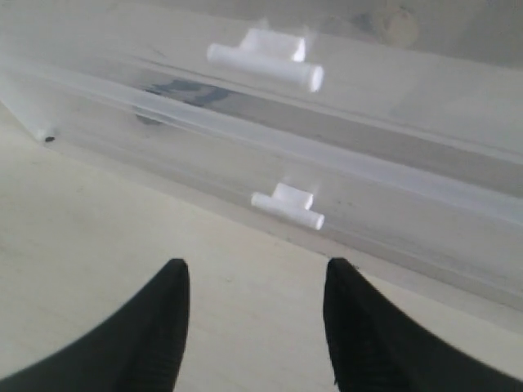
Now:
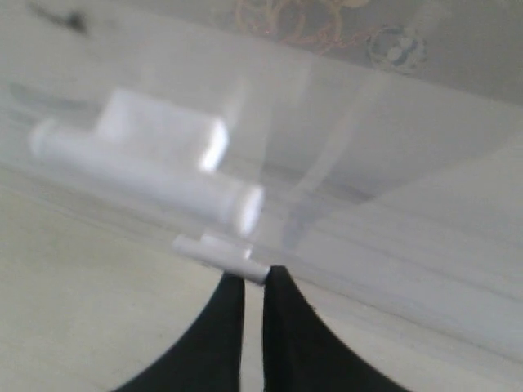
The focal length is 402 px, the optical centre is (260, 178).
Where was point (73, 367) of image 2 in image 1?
hidden
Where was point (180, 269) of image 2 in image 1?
[248, 237]
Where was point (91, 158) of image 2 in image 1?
[237, 57]
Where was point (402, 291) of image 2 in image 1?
[432, 259]
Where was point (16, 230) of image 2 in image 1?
[126, 207]
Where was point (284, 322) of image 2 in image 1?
on the gripper
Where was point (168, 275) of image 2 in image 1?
[239, 241]
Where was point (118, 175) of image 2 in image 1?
[250, 64]
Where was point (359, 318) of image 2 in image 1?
[394, 279]
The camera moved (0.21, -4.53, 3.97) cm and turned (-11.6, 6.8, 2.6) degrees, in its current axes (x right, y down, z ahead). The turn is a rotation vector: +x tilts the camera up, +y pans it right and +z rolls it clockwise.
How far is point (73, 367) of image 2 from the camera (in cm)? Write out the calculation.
Match in image 1: hidden, so can't triangulate
Depth by eye ~ 14.6 cm
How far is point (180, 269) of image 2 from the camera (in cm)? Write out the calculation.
Match in image 1: (248, 237)
Lens distortion: small
With the camera's turn undone = (248, 237) rotated by (11.6, -6.8, -2.6) degrees = (201, 157)
Parallax in y = 157 - 269 = -112 px
Pixels from centre = 157 - 178 = -21 px
Depth = (focal length * move down - pixels from centre * move ahead) / parallax = (402 * (-4.53) - (-21) * 3.97) / (-112) = (-1821.06 - (-83.37)) / (-112) = -1737.69 / (-112) = 15.5 cm
